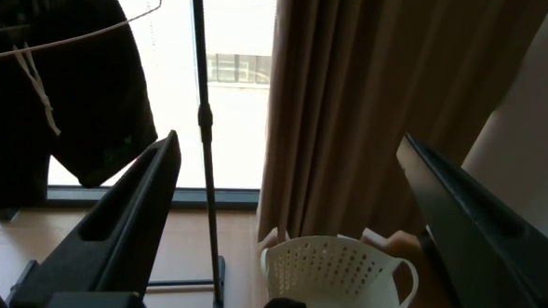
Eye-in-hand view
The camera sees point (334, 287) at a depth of 1033 mm.
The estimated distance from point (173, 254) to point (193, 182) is 356 mm.
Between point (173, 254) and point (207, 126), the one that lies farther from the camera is point (173, 254).
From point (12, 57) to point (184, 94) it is 658 mm.
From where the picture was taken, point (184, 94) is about 1149 mm away.
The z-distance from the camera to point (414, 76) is 908 mm.
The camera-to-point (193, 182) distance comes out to 1397 mm.
